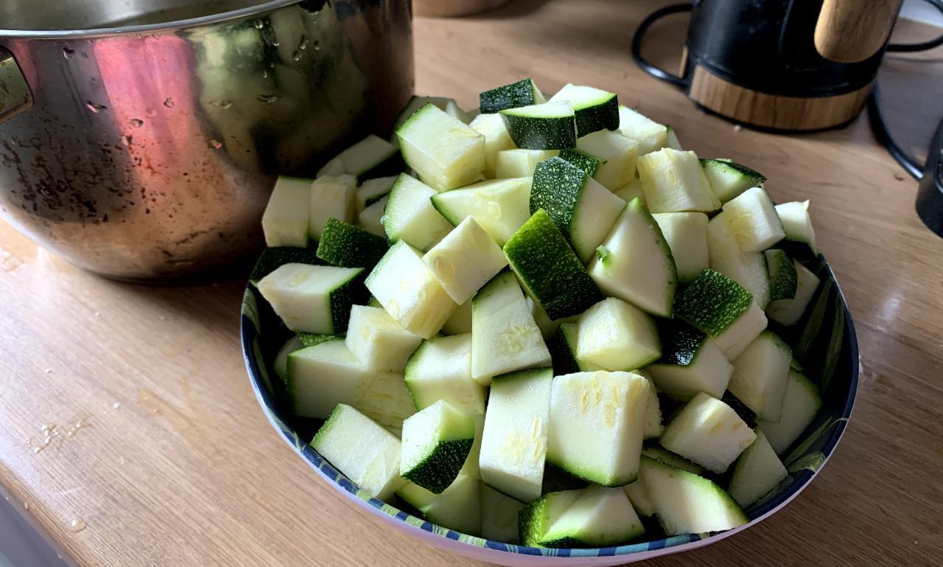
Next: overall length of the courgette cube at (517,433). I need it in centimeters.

4.2 cm.

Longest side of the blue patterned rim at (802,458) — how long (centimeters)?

21.4 cm.

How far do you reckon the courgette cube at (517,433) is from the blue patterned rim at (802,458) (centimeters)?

10.0 cm.

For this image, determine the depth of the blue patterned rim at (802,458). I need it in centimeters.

34.1 cm.

